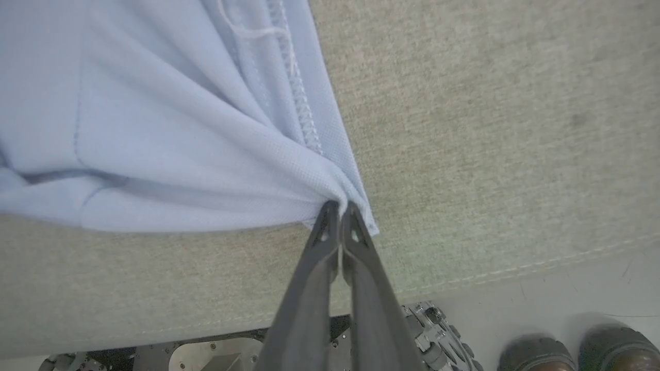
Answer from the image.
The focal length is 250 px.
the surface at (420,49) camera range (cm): 10
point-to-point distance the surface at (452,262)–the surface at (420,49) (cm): 10
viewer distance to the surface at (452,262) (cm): 12
